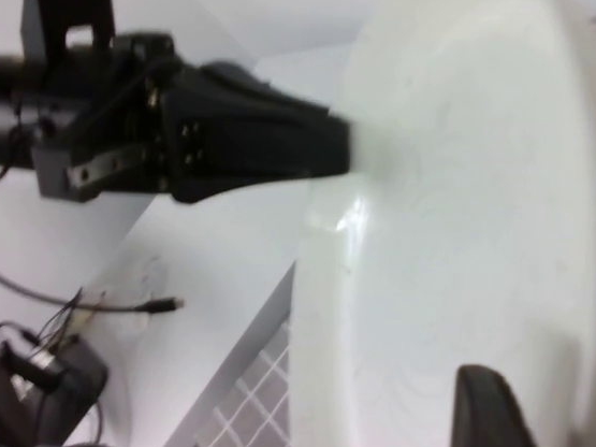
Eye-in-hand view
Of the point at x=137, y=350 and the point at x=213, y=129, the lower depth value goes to the point at x=213, y=129.
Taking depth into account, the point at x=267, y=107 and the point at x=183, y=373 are 19.3 inches apart.
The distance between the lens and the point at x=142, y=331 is 30.9 inches.
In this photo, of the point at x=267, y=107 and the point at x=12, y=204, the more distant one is the point at x=12, y=204.
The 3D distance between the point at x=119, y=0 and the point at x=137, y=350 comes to 20.5 inches.
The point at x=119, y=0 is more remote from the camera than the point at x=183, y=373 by 12.1 inches.
